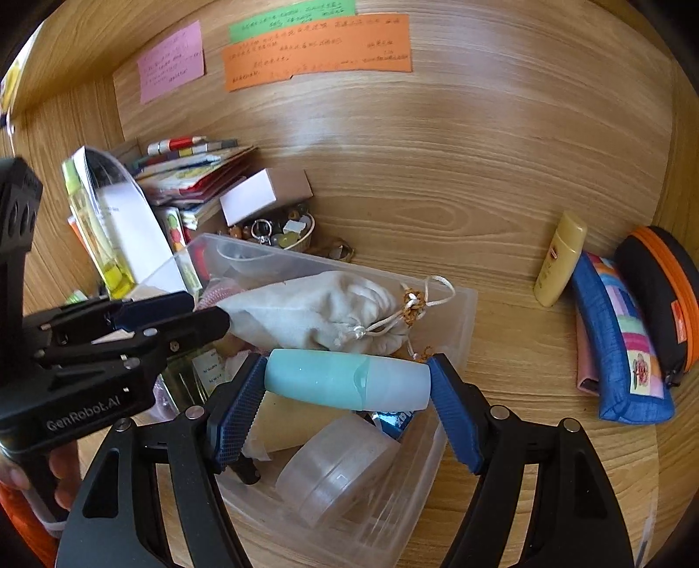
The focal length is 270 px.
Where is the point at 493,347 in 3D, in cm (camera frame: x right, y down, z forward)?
(13.3, 5.1, 21.2)

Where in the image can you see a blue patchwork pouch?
(620, 341)

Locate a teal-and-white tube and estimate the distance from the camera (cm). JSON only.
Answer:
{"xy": [344, 380], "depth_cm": 10.4}

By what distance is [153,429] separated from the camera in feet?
0.206

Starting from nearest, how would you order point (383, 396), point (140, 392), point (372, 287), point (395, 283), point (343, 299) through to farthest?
point (140, 392) < point (383, 396) < point (343, 299) < point (372, 287) < point (395, 283)

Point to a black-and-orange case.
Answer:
(659, 293)

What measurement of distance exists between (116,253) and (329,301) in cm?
36.0

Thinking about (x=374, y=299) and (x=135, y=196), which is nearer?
(x=374, y=299)

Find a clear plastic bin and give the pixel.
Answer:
[463,301]

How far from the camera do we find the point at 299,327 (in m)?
0.123

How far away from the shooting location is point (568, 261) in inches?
7.59

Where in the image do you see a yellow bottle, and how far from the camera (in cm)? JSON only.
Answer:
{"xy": [562, 258], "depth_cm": 19.8}

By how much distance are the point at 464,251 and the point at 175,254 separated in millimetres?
306

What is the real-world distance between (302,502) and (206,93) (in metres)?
0.399

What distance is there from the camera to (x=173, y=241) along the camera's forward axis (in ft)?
0.819

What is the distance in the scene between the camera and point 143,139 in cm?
29.7

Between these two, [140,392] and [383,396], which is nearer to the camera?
[140,392]

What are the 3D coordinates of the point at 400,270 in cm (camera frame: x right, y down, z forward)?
(6.3, -2.2, 30.4)

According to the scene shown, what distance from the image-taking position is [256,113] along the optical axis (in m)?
0.248

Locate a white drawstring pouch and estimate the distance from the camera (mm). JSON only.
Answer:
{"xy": [319, 306], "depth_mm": 124}

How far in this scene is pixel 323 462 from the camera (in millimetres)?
97

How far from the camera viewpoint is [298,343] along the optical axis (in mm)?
127
